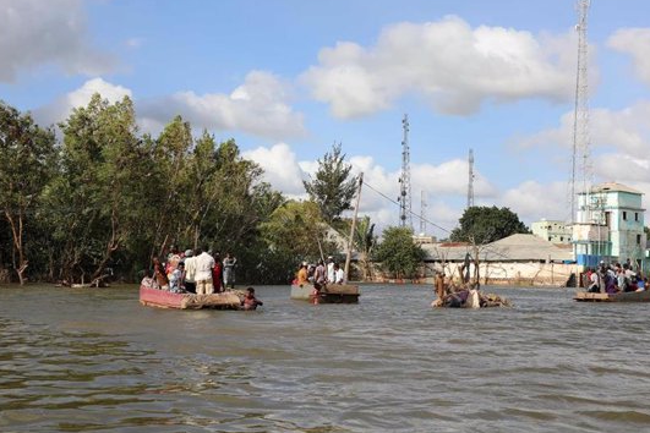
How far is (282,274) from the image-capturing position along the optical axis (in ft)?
186

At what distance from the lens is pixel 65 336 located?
13.4 metres

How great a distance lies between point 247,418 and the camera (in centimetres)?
676

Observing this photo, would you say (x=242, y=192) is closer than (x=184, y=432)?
No

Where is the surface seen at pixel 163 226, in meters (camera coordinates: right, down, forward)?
(-9.95, 0.65, 46.23)

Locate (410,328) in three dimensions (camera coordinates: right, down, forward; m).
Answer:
(1.97, 2.58, 17.01)

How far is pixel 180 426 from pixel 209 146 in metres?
40.9

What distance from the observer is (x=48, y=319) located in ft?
56.5

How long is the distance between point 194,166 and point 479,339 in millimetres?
33219

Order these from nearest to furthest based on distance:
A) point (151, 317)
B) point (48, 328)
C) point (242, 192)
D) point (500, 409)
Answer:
point (500, 409), point (48, 328), point (151, 317), point (242, 192)

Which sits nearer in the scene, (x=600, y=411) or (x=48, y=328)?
(x=600, y=411)

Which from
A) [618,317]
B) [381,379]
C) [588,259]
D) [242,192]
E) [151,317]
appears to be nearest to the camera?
[381,379]

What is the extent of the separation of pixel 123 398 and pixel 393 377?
3406 mm

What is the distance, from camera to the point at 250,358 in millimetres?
10752

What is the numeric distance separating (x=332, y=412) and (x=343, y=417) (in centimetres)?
23

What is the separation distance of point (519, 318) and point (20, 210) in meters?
29.2

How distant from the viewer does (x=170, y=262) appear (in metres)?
23.7

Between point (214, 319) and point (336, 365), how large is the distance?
7.78 metres

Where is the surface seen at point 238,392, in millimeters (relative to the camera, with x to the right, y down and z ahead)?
(-936, 1896, 8028)

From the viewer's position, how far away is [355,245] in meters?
68.1

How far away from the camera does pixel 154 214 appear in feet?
146

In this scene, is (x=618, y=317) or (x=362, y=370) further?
(x=618, y=317)

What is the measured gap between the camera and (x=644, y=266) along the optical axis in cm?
6697
